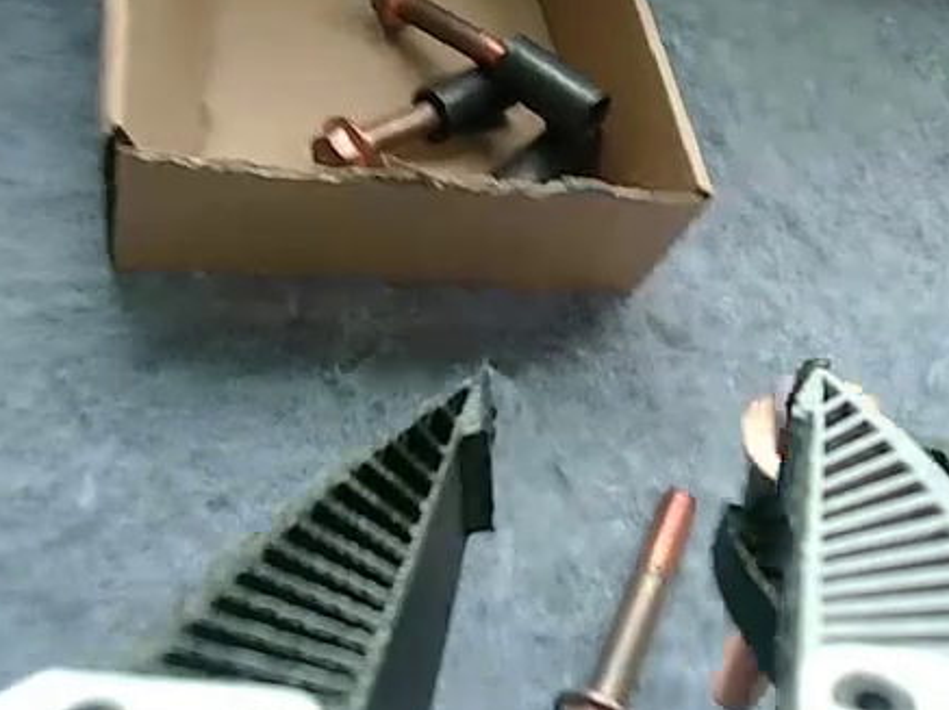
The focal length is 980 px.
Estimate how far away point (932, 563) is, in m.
0.086
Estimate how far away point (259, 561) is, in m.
0.094
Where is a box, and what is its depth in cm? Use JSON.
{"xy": [398, 222], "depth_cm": 24.8}
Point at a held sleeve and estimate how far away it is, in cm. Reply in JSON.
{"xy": [743, 559], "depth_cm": 13.8}
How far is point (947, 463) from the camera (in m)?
0.155
